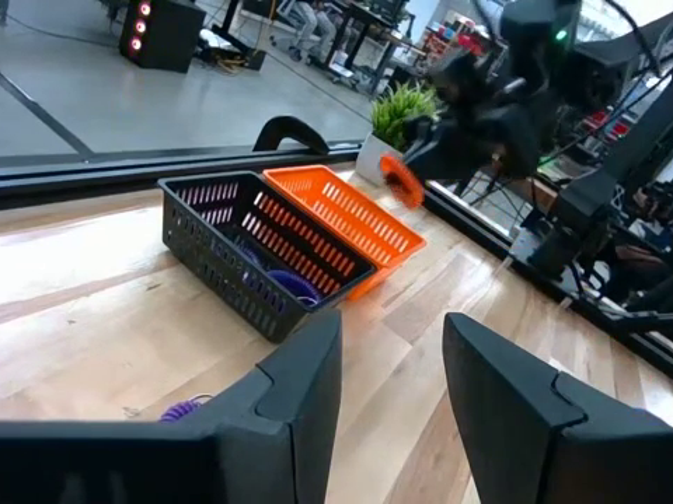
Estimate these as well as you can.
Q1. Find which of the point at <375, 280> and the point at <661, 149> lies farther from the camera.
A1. The point at <661, 149>.

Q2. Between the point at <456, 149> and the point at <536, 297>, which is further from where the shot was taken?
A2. The point at <536, 297>.

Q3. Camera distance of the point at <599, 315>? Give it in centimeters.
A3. 67.3 cm.

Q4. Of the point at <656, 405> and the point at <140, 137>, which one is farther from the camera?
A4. The point at <140, 137>.

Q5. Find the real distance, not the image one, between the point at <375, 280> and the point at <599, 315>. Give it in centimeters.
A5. 45.2 cm.

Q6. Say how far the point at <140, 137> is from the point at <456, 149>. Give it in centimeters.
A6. 219.5 cm.

